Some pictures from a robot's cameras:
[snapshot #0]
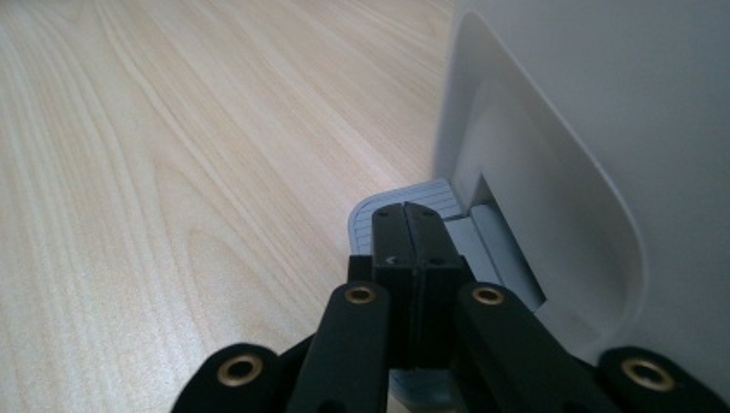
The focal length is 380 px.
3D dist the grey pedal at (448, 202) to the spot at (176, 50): 17.9 centimeters
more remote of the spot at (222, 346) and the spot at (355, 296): the spot at (222, 346)
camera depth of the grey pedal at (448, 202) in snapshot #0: 10.7 centimeters
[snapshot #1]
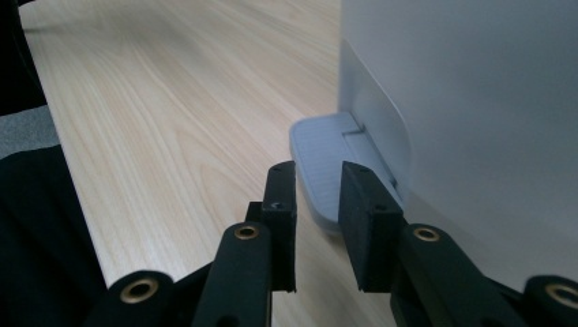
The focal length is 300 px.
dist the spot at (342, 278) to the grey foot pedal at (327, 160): 5.5 centimeters
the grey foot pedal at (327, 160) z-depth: 14.3 centimeters
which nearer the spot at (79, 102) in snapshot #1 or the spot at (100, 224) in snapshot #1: the spot at (100, 224) in snapshot #1
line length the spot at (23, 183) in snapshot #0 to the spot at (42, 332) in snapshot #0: 6.8 centimeters
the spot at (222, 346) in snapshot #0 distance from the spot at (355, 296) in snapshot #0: 6.0 centimeters
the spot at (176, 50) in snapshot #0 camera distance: 20.3 centimeters
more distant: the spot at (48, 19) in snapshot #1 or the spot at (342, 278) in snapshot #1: the spot at (48, 19) in snapshot #1
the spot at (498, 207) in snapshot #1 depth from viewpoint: 8.2 centimeters
